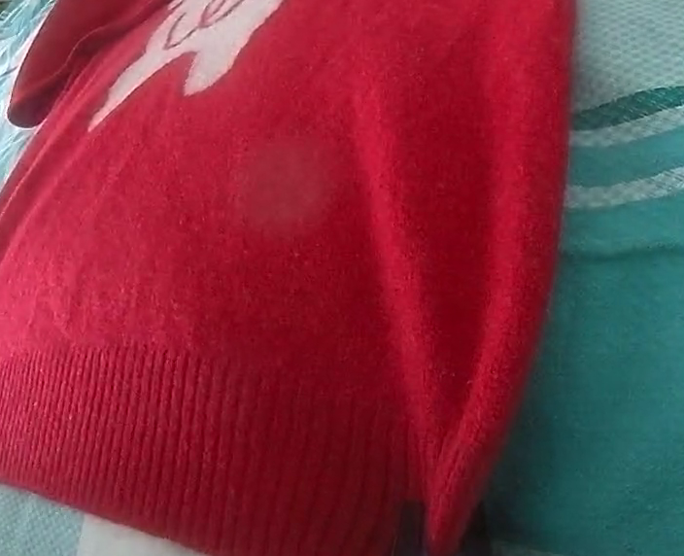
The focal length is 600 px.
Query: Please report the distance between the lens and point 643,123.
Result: 0.116m
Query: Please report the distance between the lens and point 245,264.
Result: 0.153m
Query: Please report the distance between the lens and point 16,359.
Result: 0.201m
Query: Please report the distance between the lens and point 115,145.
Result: 0.236m
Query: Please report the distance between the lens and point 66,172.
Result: 0.254m
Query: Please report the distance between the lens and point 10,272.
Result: 0.244m
